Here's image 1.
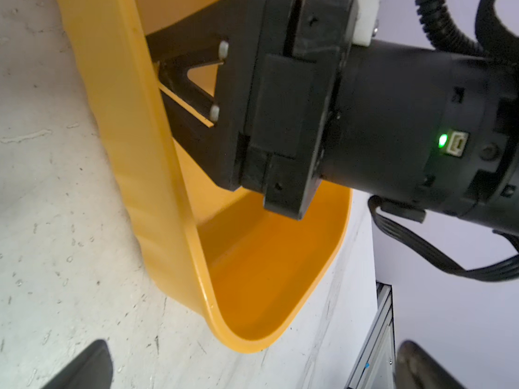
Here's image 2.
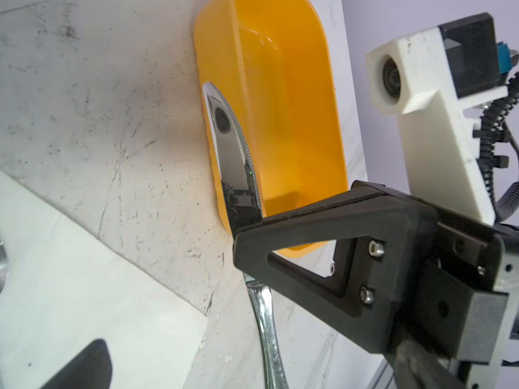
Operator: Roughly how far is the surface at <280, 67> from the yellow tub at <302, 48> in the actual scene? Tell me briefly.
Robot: Around 3.4 cm, point to point.
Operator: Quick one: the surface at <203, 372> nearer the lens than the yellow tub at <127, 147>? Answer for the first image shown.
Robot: No.
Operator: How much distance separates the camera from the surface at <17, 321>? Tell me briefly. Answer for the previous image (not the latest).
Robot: 13.3 cm, roughly.
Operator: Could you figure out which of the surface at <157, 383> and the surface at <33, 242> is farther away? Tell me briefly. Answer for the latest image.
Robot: the surface at <157, 383>
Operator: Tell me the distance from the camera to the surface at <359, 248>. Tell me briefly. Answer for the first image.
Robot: 46.7 cm or so.
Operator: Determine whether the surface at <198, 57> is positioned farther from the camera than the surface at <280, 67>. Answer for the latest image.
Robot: No.
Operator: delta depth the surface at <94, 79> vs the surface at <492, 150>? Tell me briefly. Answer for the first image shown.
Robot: That's about 2.9 cm.
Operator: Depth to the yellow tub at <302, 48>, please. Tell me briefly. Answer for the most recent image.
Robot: The camera is 37.0 cm from the yellow tub at <302, 48>.
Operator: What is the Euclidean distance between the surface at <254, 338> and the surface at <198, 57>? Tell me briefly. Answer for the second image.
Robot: About 25.8 cm, straight-line.
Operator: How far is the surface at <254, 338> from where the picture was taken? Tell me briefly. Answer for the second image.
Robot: About 32.1 cm from the camera.
